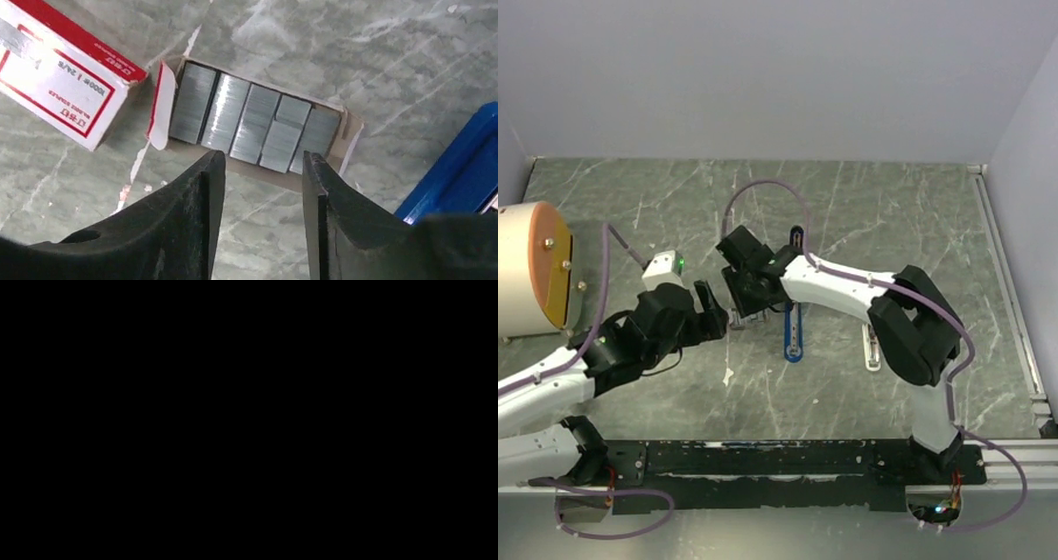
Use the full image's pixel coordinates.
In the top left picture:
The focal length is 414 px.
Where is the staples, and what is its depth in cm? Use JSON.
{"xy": [253, 125], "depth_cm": 17.3}
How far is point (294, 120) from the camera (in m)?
0.17
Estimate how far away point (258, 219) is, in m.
0.20
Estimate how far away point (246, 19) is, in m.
0.17
